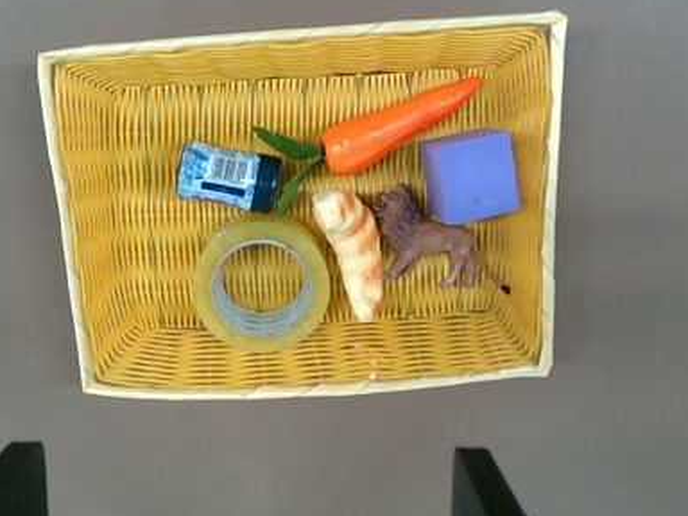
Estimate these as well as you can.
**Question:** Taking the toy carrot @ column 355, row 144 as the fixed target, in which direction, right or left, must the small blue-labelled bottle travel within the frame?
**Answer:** right

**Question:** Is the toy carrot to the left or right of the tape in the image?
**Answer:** right

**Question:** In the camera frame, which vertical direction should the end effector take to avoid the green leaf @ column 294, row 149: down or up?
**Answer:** down

